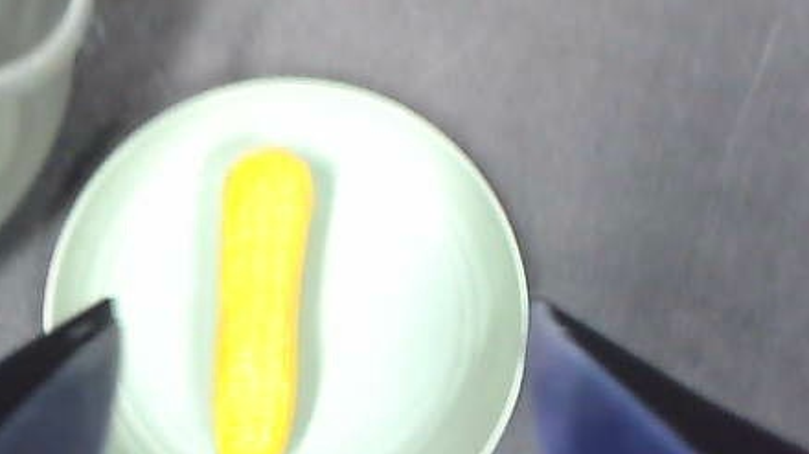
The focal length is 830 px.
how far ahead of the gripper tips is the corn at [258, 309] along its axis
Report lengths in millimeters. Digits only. 168
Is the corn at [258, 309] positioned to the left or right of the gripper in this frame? left
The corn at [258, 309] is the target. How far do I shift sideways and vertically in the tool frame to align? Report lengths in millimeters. 26 left; 101 down
